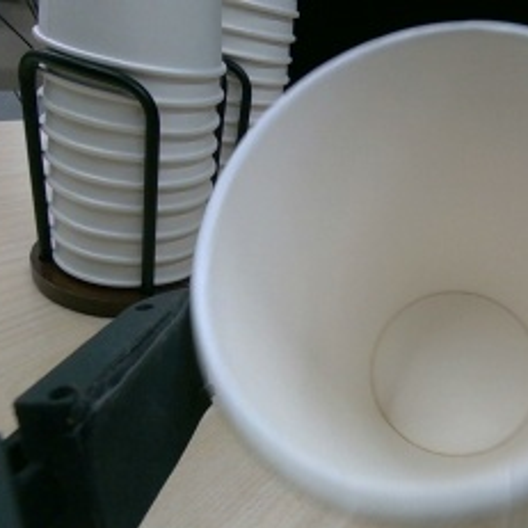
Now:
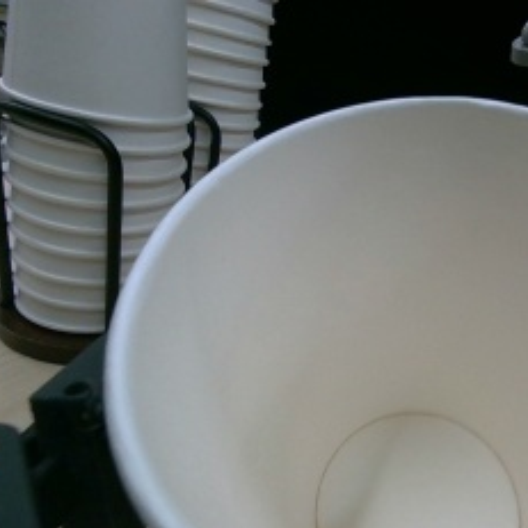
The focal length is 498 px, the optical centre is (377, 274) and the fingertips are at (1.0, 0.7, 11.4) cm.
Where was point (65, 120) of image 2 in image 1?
[102, 69]
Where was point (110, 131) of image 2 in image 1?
[147, 81]
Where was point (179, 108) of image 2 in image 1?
[213, 59]
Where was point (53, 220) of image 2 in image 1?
[90, 173]
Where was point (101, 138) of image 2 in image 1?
[138, 88]
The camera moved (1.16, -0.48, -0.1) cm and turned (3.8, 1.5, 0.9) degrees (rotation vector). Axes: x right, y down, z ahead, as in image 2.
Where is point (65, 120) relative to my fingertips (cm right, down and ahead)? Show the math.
Same point in image 1: (102, 69)
Lens distortion: small
Without the rotation = (102, 69) rotated by (-3.8, -1.5, -0.9) degrees = (89, 108)
Disparity in x = 89 - 65 = 24 px
Pixels from centre = 89 - 377 = -288 px
Depth = (focal length · move right - pixels from centre · move ahead) / disparity = (498 · 1.16 - (-288) · (-0.1)) / 24 = (577.68 - 28.8) / 24 = 548.88 / 24 = 22.9 cm
Right of the camera ≈ -14.5 cm
Down from the camera ≈ -7.2 cm
From the fingertips = (right, down, depth) - fingertips = (-14.5, -7.2, 22.9) - (1.0, 0.7, 11.4) = (-15.5, -7.9, 11.5) cm
Would closing now pinch that exact spot? no
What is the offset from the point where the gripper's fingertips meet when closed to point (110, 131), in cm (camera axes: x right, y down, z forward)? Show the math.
Same point in image 1: (147, 81)
Lens distortion: small
Without the rotation = (147, 81) rotated by (-3.8, -1.5, -0.9) degrees = (134, 120)
Disparity in x = 134 - 110 = 24 px
Pixels from centre = 134 - 377 = -243 px
Depth = (focal length · move right - pixels from centre · move ahead) / disparity = (498 · 1.16 - (-243) · (-0.1)) / 24 = (577.68 - 24.3) / 24 = 553.38 / 24 = 23.1 cm
Right of the camera = (x - centre x) · depth / focal length = (110 - 377) · 23.1 / 498 = -12.4 cm
Down from the camera = (y - centre y) · depth / focal length = (131 - 274) · 23.1 / 498 = -6.6 cm
From the fingertips = (right, down, depth) - fingertips = (-12.4, -6.6, 23.1) - (1.0, 0.7, 11.4) = (-13.4, -7.3, 11.7) cm
Would closing now pinch that exact spot? no
